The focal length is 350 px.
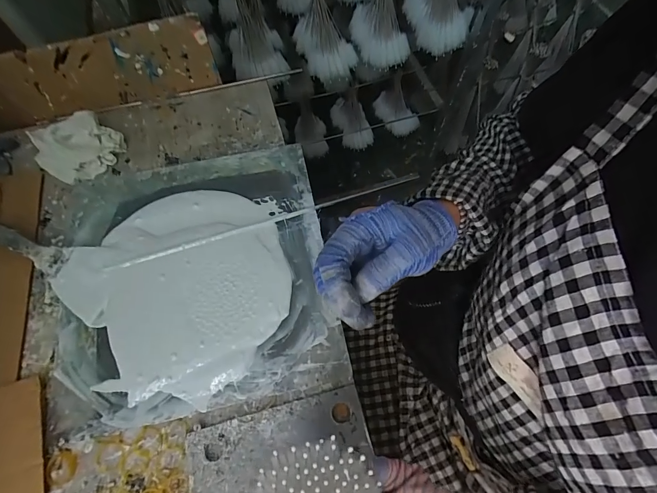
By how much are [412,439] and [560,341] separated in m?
0.30

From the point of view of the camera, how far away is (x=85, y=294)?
434mm

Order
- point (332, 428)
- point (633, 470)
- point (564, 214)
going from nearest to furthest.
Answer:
point (633, 470) → point (564, 214) → point (332, 428)

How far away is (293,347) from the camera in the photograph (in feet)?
1.38

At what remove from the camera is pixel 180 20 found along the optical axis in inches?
19.49

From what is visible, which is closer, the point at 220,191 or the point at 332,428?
the point at 332,428

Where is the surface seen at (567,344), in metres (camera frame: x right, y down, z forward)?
(0.147, 0.060, 0.216)

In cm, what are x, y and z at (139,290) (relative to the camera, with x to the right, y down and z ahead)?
(-23.6, 5.5, 43.9)

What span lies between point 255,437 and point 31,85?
581mm

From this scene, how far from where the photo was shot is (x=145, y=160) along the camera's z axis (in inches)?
20.82

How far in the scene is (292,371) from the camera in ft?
1.34

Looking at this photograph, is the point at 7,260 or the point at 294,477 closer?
the point at 294,477

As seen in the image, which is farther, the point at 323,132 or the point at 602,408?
the point at 323,132

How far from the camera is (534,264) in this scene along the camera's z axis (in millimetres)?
248

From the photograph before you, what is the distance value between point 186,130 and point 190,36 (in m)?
0.13

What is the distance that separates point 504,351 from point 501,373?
0.078 feet

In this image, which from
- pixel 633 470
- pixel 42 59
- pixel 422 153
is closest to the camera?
pixel 633 470

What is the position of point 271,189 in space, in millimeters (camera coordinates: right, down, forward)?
(-82, -83, 508)

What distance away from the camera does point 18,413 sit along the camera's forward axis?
0.38 metres

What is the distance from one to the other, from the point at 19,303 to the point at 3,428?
0.14 metres

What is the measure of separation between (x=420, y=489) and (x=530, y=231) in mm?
213

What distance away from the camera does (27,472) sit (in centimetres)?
36.1

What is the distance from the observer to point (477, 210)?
31.4 cm
